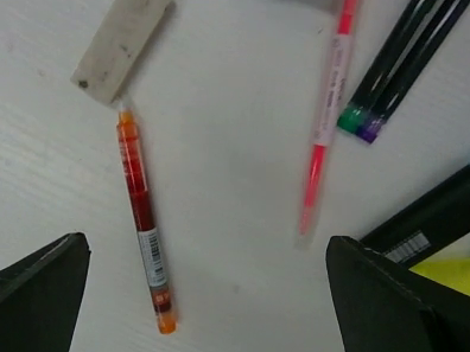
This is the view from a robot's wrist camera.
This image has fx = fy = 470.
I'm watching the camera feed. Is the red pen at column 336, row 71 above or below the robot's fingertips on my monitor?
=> Above.
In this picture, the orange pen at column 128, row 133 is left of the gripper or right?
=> Left.
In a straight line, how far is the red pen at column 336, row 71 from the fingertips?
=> 10.4 centimeters.
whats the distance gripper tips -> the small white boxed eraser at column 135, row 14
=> 10.5 centimeters.
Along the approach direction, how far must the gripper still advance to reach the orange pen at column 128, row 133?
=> 7.5 centimeters.
